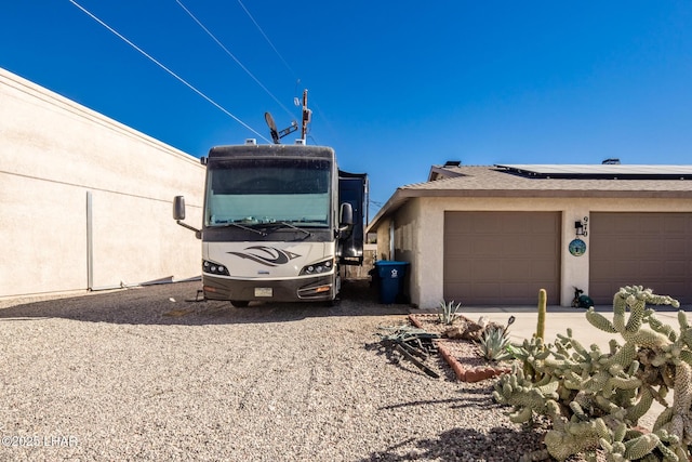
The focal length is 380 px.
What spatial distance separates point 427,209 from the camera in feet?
26.7

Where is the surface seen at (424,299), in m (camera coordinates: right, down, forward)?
(1.67, 1.45, 8.08)

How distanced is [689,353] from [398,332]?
11.9 ft

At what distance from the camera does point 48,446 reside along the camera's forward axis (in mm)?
2674

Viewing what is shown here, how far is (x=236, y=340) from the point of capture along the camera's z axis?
18.4 ft

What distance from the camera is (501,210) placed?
830 cm

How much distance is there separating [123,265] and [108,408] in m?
10.2

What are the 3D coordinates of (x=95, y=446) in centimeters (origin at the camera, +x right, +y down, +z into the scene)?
(-177, 152, 268)

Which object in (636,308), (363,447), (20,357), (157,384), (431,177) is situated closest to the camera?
(636,308)

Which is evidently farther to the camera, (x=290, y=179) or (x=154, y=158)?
(x=154, y=158)

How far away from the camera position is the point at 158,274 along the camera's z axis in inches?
538

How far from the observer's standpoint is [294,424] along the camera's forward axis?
9.88 feet

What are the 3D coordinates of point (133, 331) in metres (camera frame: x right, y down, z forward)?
(-3.43, 1.62, 6.11)

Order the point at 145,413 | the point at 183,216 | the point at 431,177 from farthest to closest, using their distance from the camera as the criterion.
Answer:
the point at 431,177
the point at 183,216
the point at 145,413

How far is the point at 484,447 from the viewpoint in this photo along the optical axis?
2596 millimetres

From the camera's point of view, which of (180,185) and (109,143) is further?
(180,185)

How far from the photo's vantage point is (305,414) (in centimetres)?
318

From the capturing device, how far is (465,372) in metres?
3.87

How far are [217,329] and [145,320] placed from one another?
1.69 m

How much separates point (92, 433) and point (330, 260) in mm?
4532

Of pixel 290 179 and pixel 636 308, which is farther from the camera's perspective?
pixel 290 179

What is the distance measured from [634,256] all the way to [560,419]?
318 inches

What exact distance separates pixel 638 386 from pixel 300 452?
2.11 metres
